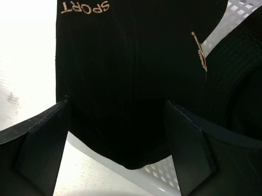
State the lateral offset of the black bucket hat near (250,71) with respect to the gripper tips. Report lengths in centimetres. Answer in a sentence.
The lateral move that lines the hand up with the black bucket hat near (250,71) is 16.3 cm to the right.
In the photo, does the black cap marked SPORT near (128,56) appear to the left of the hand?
no
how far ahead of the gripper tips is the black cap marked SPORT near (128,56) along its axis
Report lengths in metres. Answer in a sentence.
For the fingertips to be even with the black cap marked SPORT near (128,56), the arm must advance 0.030 m.
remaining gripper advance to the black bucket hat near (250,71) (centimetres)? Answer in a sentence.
The gripper's remaining advance to be level with the black bucket hat near (250,71) is 7.2 cm.
